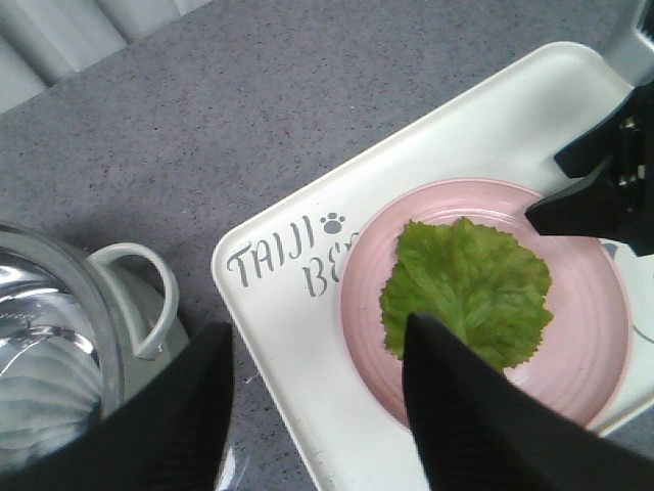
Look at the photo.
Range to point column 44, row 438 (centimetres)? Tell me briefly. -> Looking through the camera, point column 44, row 438 is about 36.2 centimetres away.
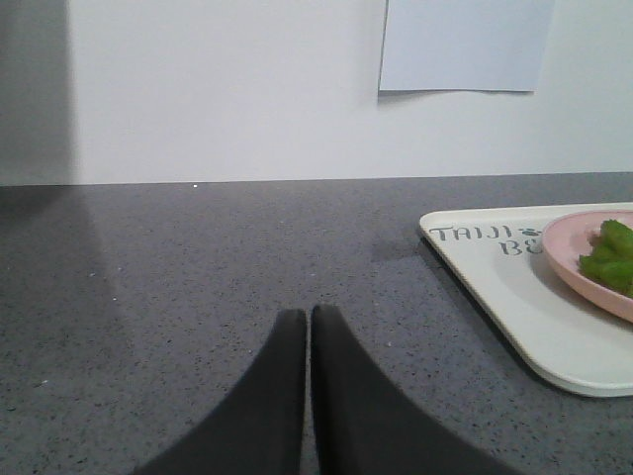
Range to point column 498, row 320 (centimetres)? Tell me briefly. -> Looking through the camera, point column 498, row 320 is about 32.6 centimetres away.
